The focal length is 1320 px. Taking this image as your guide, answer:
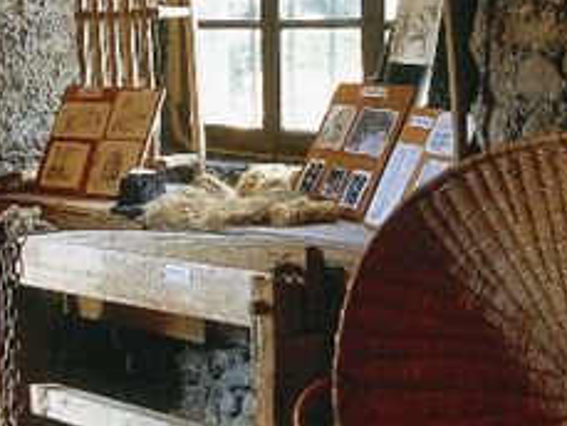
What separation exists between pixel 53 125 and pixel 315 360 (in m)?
1.66

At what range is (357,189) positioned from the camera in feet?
10.7

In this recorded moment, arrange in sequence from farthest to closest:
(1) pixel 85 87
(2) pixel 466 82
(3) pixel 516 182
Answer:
(1) pixel 85 87, (2) pixel 466 82, (3) pixel 516 182

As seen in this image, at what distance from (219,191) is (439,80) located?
30.1 inches

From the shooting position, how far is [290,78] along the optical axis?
13.4 feet

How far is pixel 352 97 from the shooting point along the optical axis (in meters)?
3.39

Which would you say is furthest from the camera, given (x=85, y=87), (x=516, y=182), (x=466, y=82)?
(x=85, y=87)

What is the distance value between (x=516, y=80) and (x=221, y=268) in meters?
0.83

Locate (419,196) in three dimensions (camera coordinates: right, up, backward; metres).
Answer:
(0.24, 0.03, -2.32)

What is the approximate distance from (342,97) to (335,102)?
0.08 ft

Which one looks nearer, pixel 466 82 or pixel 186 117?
pixel 466 82

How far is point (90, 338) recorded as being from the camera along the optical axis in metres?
3.92

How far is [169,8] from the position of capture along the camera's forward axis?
3.83 meters

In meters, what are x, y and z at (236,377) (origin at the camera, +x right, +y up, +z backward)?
(-0.12, -0.43, -3.48)

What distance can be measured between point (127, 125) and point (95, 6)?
1.36ft

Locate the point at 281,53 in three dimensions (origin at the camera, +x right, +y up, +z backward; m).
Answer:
(-0.01, 0.50, -4.10)

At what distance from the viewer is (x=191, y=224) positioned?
3338 mm

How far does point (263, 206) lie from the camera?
3.29m

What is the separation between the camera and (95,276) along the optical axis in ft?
10.7

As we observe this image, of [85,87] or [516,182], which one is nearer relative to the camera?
[516,182]

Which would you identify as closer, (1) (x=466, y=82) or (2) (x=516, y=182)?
(2) (x=516, y=182)

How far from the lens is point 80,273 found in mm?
3293

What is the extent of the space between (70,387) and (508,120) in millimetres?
1660
